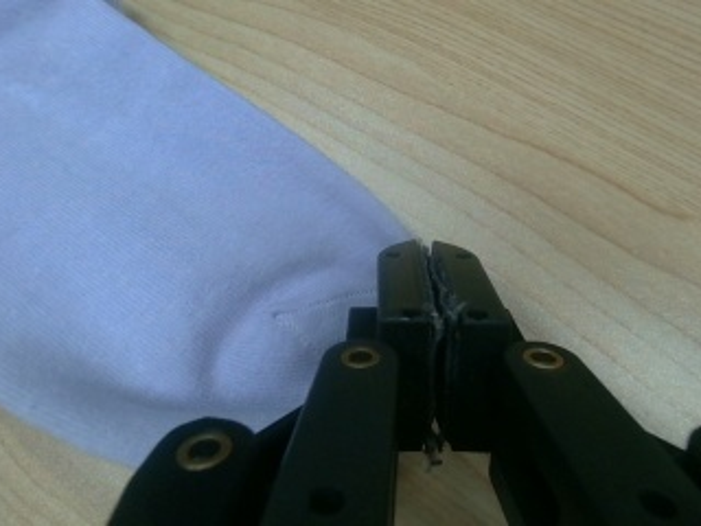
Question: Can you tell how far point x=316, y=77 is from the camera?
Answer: Somewhere near 14.2 cm.

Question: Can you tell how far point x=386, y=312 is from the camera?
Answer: Somewhere near 7.5 cm.

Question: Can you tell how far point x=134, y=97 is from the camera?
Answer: Somewhere near 12.0 cm.

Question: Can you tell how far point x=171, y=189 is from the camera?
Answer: Somewhere near 10.8 cm.

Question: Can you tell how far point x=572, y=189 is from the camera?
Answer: Somewhere near 12.2 cm.

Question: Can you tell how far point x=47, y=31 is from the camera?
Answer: Somewhere near 12.9 cm.

